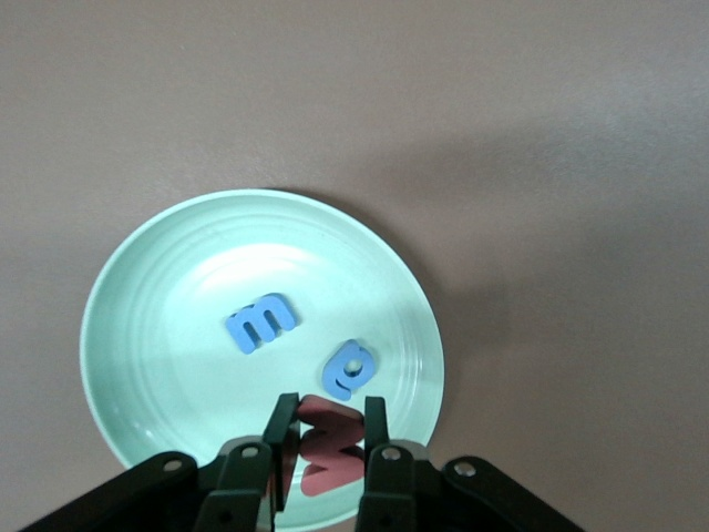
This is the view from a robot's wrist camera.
**Find the depth of the green plate seen at column 144, row 321.
(A) 250 mm
(B) 426 mm
(C) 727 mm**
(A) 250 mm

**Which lies at a shorter distance from the camera: the round blue letter seen at column 350, row 368 or point column 366, row 457?
(A) point column 366, row 457
(B) the round blue letter seen at column 350, row 368**
(A) point column 366, row 457

**Tell me if point column 326, row 29 is nearer to the camera than 400 mm.
(A) No
(B) Yes**
(B) Yes

**Work out how far point column 366, row 457 is from the green plate seen at column 144, row 321.
(A) 623 mm
(B) 334 mm
(C) 179 mm
(D) 96 mm**
(C) 179 mm

**Estimate depth: point column 63, row 214.
(A) 85 mm
(B) 249 mm
(C) 146 mm
(D) 50 mm**
(B) 249 mm

